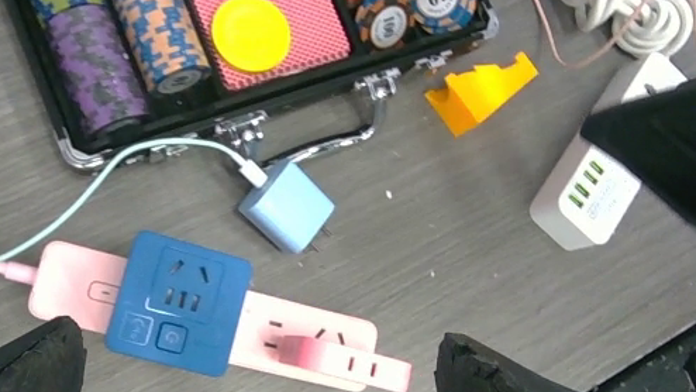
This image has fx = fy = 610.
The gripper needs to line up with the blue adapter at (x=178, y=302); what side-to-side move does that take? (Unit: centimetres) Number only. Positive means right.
-4.2

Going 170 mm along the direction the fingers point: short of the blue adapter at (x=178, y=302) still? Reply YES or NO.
NO

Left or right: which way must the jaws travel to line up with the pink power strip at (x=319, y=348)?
right

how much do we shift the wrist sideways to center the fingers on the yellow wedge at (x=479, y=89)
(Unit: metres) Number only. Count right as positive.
0.143

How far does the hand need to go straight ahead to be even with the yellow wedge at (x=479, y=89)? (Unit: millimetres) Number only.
272

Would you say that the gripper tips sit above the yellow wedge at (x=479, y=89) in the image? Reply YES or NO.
NO

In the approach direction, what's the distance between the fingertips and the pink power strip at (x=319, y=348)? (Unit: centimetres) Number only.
8.4

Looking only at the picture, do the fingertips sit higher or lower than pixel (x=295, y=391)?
higher

